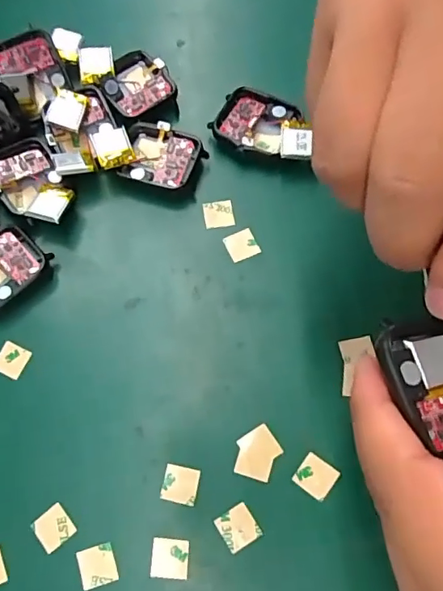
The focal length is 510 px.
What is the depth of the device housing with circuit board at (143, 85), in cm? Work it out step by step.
Edges: (103, 94), (170, 74)
Real size ≈ 4.0 cm
Apparent size = √((170 - 103)² + (94 - 74)²) = 70 px
Depth = focal length × real size / apparent size = 510 × 4.0 / 70 = 29.1 cm
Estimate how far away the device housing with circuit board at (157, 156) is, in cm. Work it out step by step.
Edges: (128, 134), (209, 157)
Real size ≈ 4.6 cm
Apparent size = √((209 - 128)² + (157 - 134)²) = 84 px
Depth = focal length × real size / apparent size = 510 × 4.6 / 84 = 27.9 cm
